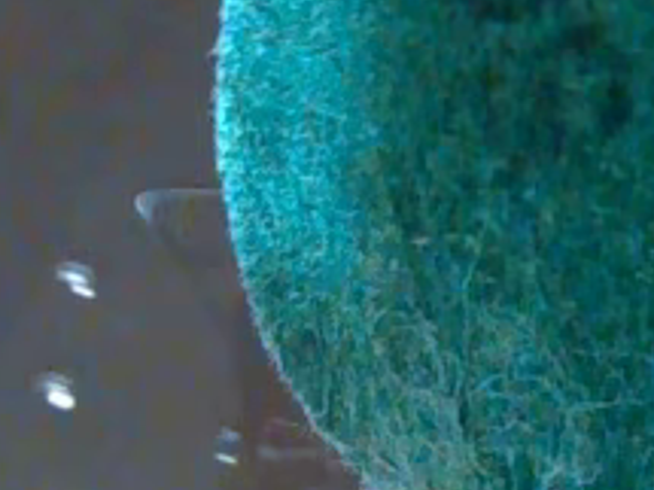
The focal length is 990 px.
> How far is the surface at (439, 403) from me, looking through this camera?
2.8 inches
> Which one is deeper in the image, the surface at (503, 409) or the surface at (287, 464)?
the surface at (287, 464)
> Tell me how far into the scene the surface at (77, 232) sits, measured from the camera.
8.6 inches
